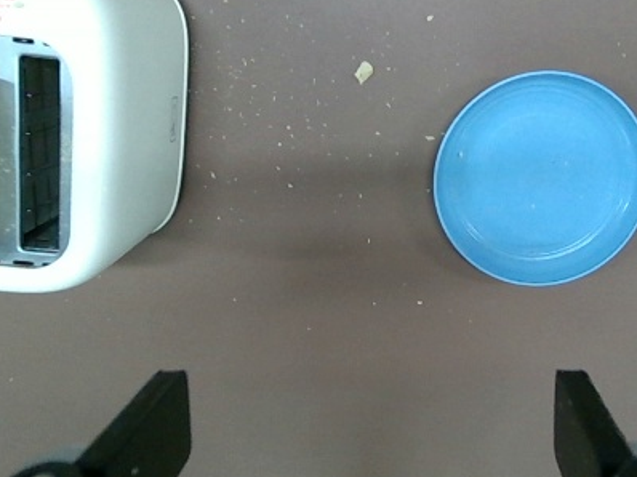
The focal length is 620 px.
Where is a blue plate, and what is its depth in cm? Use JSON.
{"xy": [541, 175], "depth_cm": 57.5}
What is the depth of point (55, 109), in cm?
42.4
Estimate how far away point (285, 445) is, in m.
0.62
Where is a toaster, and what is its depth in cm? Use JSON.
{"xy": [82, 37], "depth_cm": 38.3}
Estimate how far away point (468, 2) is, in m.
0.55
